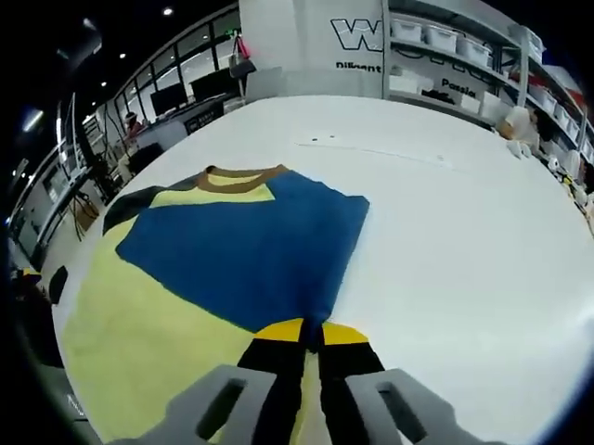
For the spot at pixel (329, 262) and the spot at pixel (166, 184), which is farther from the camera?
The spot at pixel (166, 184)
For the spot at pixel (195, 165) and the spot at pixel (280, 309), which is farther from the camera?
The spot at pixel (195, 165)
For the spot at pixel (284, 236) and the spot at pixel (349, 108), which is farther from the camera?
The spot at pixel (349, 108)
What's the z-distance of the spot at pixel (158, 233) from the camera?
18.9cm
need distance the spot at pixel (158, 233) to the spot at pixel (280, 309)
18.4cm
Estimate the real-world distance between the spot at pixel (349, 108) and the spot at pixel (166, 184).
53.6cm
